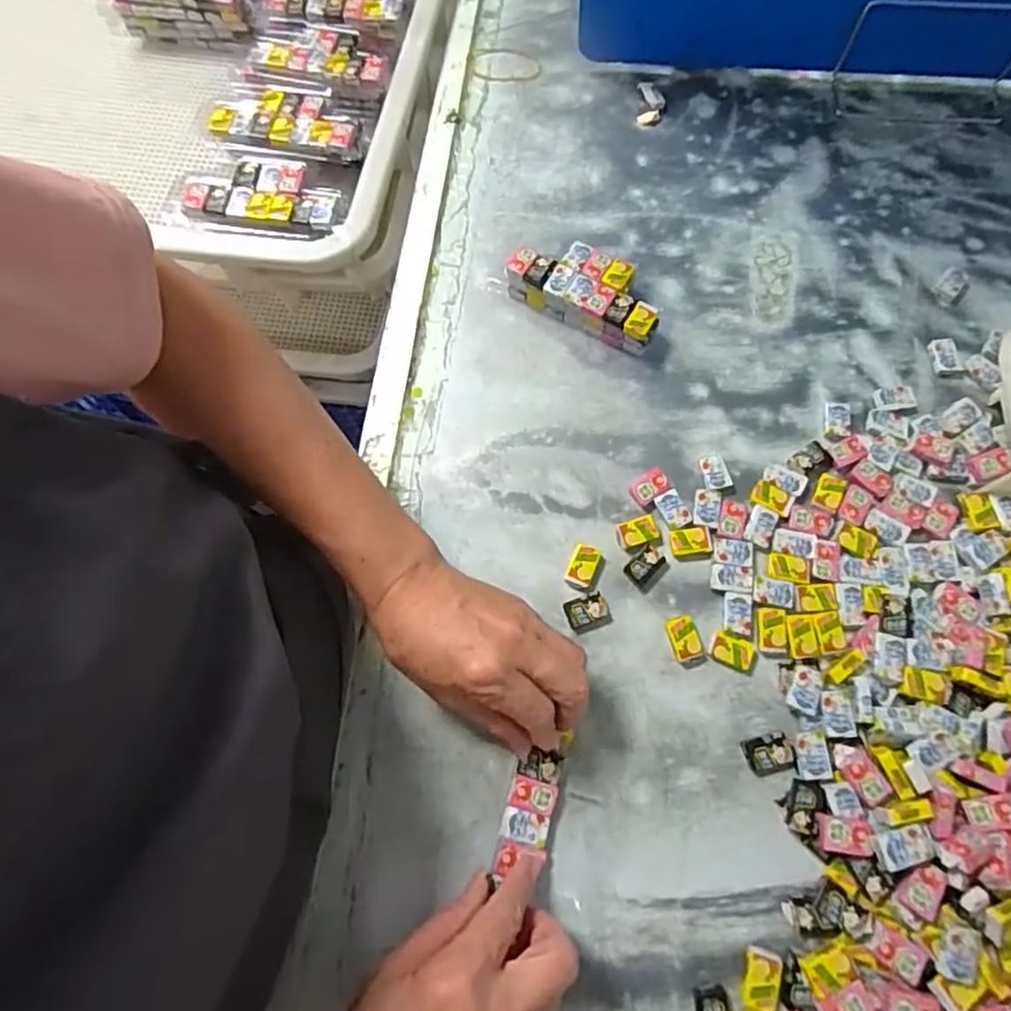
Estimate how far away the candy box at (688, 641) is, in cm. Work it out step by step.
Edges: (676, 616), (694, 665)
Real size ~ 3.3 cm
Size in pixels = sqrt((694 - 676)**2 + (665 - 616)**2) = 52 px
Focal length ~ 650 px
Depth = focal length * real size / size in pixels = 650 * 3.3 / 52 = 41.2 cm
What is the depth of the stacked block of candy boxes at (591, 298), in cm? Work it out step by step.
Edges: (511, 254), (659, 325)
Real size ~ 12.4 cm
Size in pixels = sqrt((659 - 511)**2 + (325 - 254)**2) = 164 px
Depth = focal length * real size / size in pixels = 650 * 12.4 / 164 = 49.1 cm
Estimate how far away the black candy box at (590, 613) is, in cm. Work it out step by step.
Edges: (566, 620), (607, 604)
Real size ~ 2.8 cm
Size in pixels = sqrt((607 - 566)**2 + (620 - 604)**2) = 44 px
Depth = focal length * real size / size in pixels = 650 * 2.8 / 44 = 41.4 cm
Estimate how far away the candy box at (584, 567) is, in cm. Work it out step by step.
Edges: (592, 546), (576, 590)
Real size ~ 3.1 cm
Size in pixels = sqrt((592 - 576)**2 + (590 - 546)**2) = 47 px
Depth = focal length * real size / size in pixels = 650 * 3.1 / 47 = 42.9 cm
